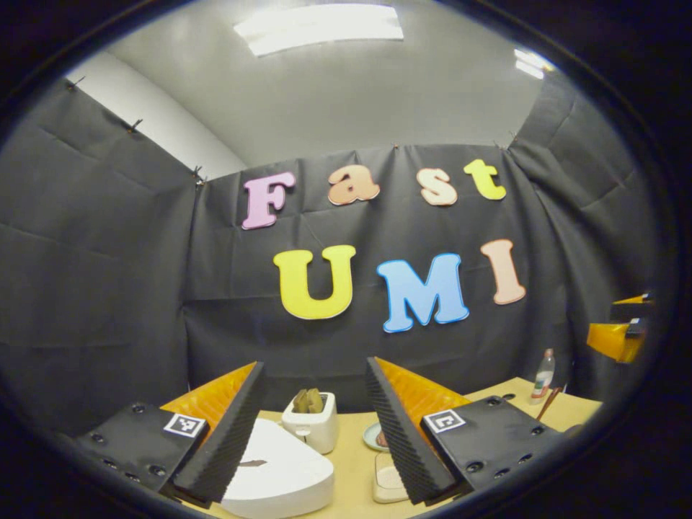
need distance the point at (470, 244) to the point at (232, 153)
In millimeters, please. 3134
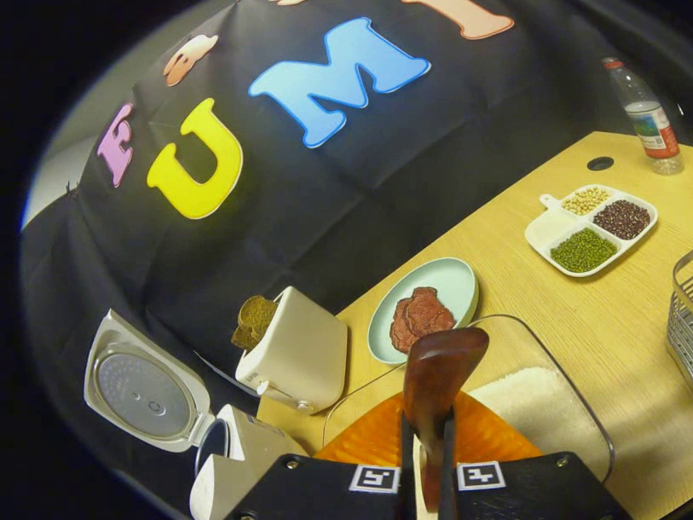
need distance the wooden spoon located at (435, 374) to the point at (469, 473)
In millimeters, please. 41
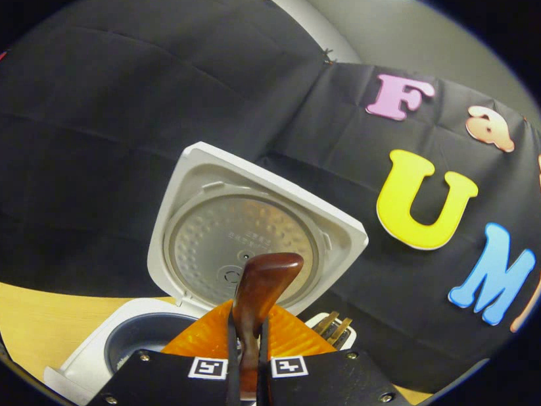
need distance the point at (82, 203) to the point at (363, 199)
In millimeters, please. 1042
